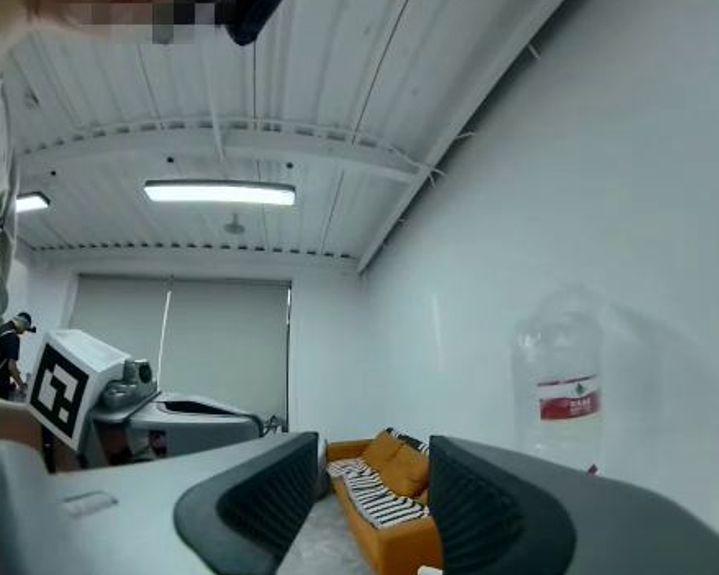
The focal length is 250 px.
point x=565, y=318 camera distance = 0.586 m
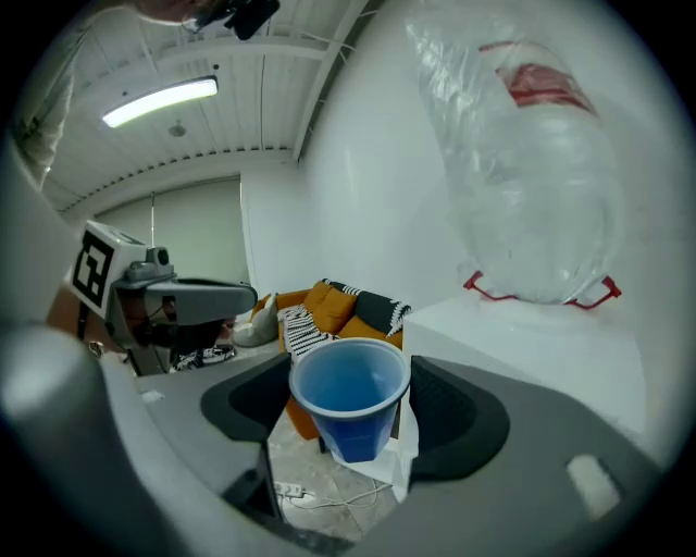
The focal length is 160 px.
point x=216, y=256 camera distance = 2.242 m
